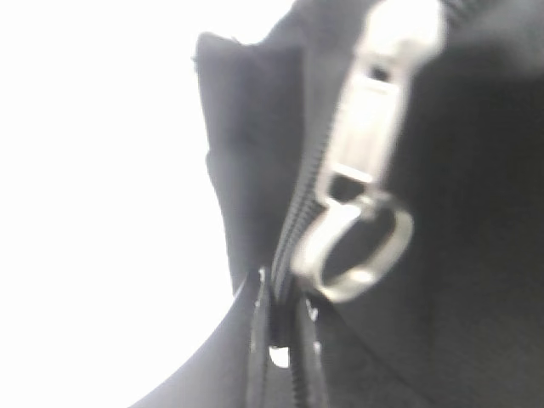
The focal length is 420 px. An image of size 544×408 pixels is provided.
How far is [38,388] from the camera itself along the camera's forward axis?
242mm

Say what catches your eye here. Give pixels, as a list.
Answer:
- zipper (293, 256)
